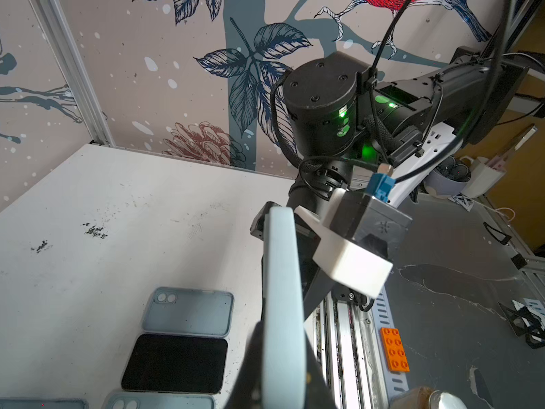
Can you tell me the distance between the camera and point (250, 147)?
73.2 centimetres

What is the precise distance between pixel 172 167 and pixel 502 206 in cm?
117.7

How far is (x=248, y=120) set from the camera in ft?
2.19

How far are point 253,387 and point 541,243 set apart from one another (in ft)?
4.98

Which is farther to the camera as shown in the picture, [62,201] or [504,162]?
[504,162]

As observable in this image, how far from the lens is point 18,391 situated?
0.34 m

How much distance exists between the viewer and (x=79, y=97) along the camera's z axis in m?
0.67

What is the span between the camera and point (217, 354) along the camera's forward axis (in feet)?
1.26

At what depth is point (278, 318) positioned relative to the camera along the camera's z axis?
0.06 meters

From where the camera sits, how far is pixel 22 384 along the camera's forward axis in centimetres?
34.3

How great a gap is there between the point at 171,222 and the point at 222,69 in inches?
14.85

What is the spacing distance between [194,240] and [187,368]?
0.778 feet

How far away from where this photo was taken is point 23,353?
36.5 centimetres

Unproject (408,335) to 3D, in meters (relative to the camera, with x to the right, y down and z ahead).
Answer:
(0.262, 0.236, 0.442)

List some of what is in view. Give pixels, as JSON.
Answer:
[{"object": "case", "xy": [283, 284]}]

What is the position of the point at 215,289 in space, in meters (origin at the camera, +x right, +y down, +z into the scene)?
(-0.113, 0.156, 0.460)

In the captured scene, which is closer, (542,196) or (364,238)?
(364,238)

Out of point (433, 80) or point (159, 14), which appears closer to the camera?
point (433, 80)
